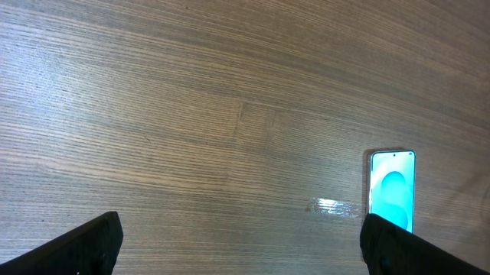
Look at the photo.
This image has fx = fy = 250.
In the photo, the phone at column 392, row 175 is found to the right of the gripper.
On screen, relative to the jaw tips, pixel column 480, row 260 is lower.
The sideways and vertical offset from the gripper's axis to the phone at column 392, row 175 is 0.184 m to the right and 0.105 m down.
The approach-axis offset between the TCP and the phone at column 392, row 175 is 0.186 m.
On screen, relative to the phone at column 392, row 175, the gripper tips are lower.
